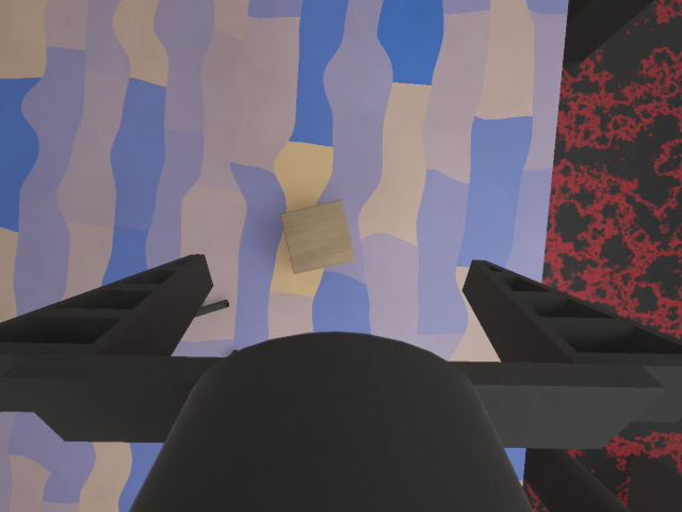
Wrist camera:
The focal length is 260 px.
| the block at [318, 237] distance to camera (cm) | 17.7 |
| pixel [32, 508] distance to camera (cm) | 22.6 |
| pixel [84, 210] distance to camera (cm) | 22.1 |
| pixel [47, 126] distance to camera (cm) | 22.2 |
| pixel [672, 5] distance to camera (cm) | 98.2 |
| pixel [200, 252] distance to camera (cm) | 21.5 |
